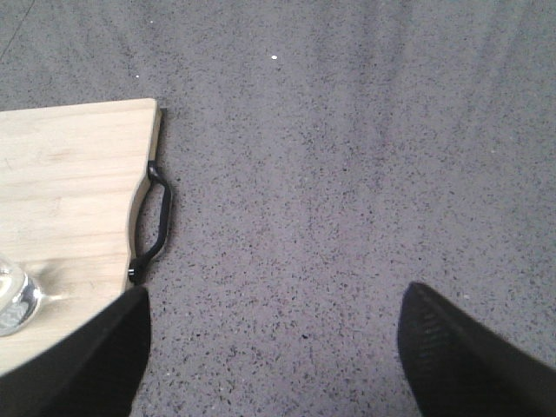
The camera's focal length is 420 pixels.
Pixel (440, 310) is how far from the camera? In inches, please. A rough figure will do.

Around 4 inches

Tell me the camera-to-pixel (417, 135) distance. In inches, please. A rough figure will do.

Around 15 inches

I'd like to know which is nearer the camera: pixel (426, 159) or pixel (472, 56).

Pixel (426, 159)

